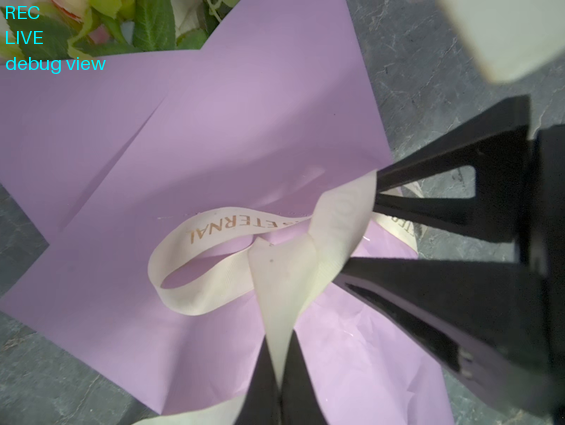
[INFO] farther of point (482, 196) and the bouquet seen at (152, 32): bouquet seen at (152, 32)
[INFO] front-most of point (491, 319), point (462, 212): point (491, 319)
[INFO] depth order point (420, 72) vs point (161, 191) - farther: point (420, 72)
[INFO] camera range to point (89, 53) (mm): 131
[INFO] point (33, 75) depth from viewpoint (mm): 130
